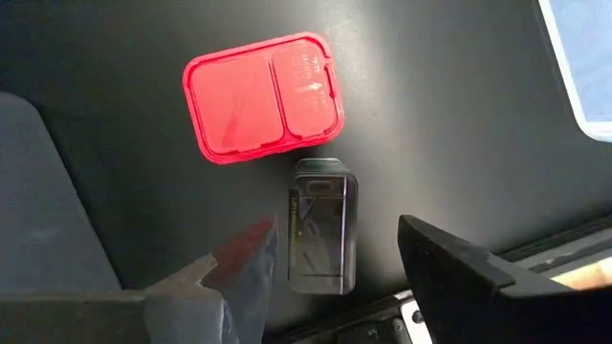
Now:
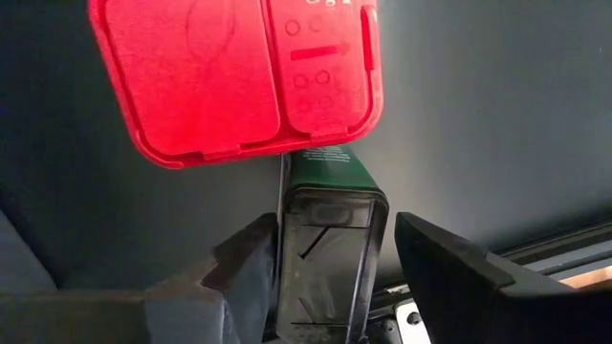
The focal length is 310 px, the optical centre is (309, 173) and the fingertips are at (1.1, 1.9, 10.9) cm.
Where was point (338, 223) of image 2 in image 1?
[325, 194]
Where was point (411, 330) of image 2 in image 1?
[416, 327]
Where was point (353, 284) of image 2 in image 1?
[340, 240]
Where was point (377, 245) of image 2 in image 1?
[354, 213]
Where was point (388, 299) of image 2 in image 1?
[395, 302]
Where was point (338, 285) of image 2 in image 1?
[329, 239]
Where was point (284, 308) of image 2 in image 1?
[293, 262]
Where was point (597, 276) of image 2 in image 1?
[593, 275]
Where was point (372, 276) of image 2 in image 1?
[354, 240]
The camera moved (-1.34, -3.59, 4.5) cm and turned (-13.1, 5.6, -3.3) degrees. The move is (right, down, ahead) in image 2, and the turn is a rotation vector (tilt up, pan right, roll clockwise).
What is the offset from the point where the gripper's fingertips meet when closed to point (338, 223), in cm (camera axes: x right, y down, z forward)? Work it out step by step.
Same point in image 1: (325, 194)
Lens distortion: small
Corrected for the turn = (325, 194) rotated by (13.1, -5.6, 3.3) degrees = (295, 123)
Disparity in y = 123 - 223 = -100 px
Pixels from centre = 123 - 173 = -50 px
Depth = (focal length · move down - pixels from centre · move ahead) / disparity = (310 · (-3.59) - (-50) · 4.5) / (-100) = (-1112.9 - (-225)) / (-100) = -887.9 / (-100) = 8.9 cm
Right of the camera = (x - centre x) · depth / focal length = (338 - 309) · 8.9 / 310 = 0.8 cm
Down from the camera = (y - centre y) · depth / focal length = (223 - 173) · 8.9 / 310 = 1.4 cm
From the fingertips = (right, down, depth) - fingertips = (0.8, 1.4, 8.9) - (1.1, 1.9, 10.9) = (-0.3, -0.5, -2.0) cm
Is that point where the fingertips would close? maybe
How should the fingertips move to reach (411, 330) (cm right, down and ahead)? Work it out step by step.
Same point in image 1: (416, 327)
Lens distortion: small
Corrected for the turn = (416, 327) rotated by (13.1, -5.6, 3.3) degrees = (370, 248)
Disparity in y = 248 - 330 = -82 px
Pixels from centre = 248 - 173 = 75 px
Depth = (focal length · move down - pixels from centre · move ahead) / disparity = (310 · (-3.59) - 75 · 4.5) / (-82) = (-1112.9 - 337.5) / (-82) = -1450.4 / (-82) = 17.7 cm
Right of the camera ≈ 5.9 cm
Down from the camera ≈ 9.1 cm
From the fingertips = (right, down, depth) - fingertips = (5.9, 9.1, 17.7) - (1.1, 1.9, 10.9) = (4.8, 7.2, 6.8) cm
Is that point where the fingertips would close? no
